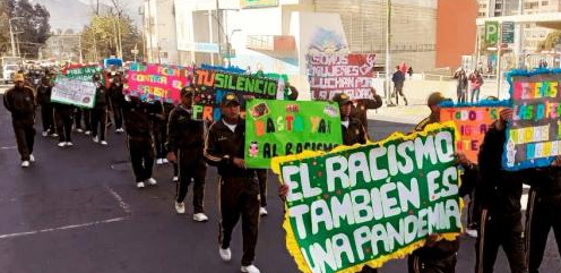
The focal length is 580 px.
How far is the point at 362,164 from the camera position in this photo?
12.8 ft

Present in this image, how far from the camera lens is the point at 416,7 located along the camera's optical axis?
7411 centimetres

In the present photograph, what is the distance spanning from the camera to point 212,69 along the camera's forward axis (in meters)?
10.3

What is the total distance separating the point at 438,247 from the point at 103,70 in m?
14.9

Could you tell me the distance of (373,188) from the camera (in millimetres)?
3905

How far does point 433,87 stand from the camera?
2961 cm

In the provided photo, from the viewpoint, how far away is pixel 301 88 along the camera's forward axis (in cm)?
3527

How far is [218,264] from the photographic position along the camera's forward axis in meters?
6.77

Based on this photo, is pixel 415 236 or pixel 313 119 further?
pixel 313 119

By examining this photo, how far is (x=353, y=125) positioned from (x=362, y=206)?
381 cm

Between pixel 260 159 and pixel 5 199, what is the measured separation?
6406mm

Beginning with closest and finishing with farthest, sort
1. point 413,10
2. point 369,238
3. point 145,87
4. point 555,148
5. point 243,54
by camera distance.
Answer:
1. point 369,238
2. point 555,148
3. point 145,87
4. point 243,54
5. point 413,10

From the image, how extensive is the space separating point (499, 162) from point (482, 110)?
2.52 m

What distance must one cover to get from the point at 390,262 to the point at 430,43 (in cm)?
7550

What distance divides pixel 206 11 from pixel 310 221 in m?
79.3

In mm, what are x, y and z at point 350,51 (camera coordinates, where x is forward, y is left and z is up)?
(61969, -7481, 9114)

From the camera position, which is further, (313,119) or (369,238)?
(313,119)

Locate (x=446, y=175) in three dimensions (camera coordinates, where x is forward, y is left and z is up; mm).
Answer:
(4146, -1201, -279)

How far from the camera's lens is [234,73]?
10157 millimetres

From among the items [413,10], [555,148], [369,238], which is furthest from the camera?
[413,10]

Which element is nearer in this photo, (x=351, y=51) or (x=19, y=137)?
(x=19, y=137)

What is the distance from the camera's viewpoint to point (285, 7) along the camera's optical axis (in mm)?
58812

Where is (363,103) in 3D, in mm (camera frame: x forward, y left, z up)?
(11974, -1730, 682)
